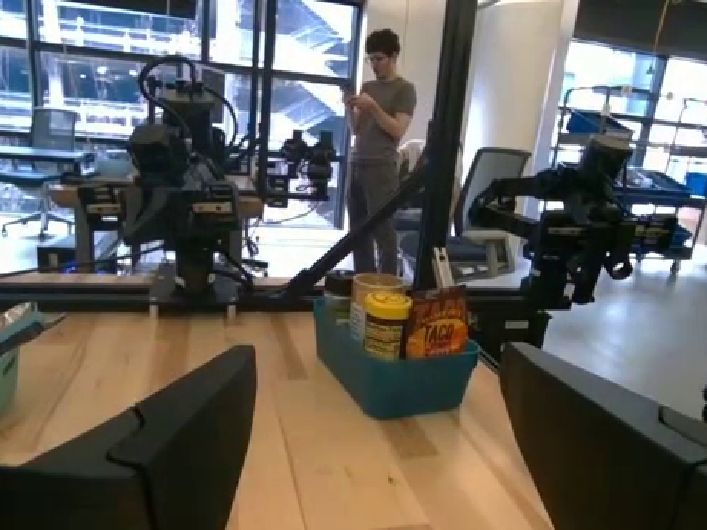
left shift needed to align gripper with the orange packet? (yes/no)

no

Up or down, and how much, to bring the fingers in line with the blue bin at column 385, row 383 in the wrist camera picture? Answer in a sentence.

Relative to where the jaws point in the wrist view, the blue bin is 7.7 inches down.

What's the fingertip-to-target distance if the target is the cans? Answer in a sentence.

Measured at the fingertips, my distance to the cans is 14.5 inches.

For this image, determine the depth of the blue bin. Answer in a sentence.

The z-distance from the camera to the blue bin is 18.4 inches.

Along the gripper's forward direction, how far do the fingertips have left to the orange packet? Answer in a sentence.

Depth-wise, along the approach, the orange packet lies in front of the fingers by 13.7 inches.

